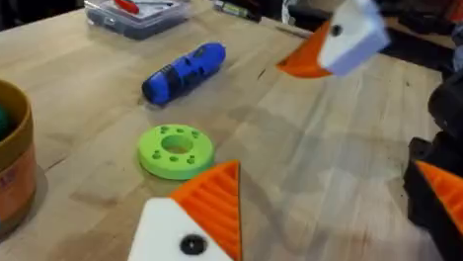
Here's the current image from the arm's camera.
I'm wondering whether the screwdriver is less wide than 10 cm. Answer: yes
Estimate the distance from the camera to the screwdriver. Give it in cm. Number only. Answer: 54.2
